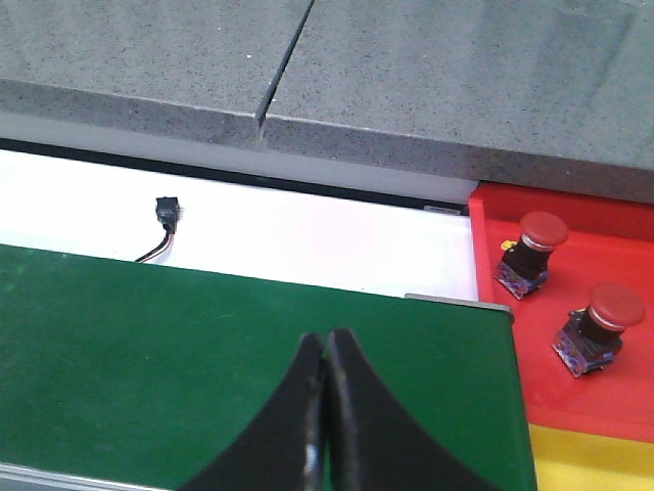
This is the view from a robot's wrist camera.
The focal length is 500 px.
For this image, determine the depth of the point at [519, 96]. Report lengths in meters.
The distance between the lens and the point at [519, 96] is 0.521 meters.
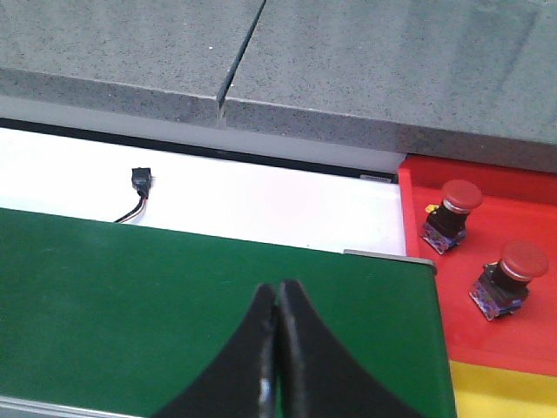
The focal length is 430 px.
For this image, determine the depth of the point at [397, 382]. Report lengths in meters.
The distance between the lens and the point at [397, 382] is 0.290 meters.
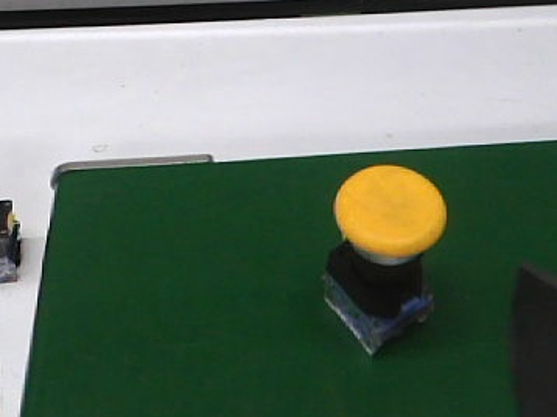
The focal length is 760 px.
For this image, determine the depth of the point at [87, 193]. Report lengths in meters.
The distance between the lens and the point at [87, 193] is 0.366 meters.
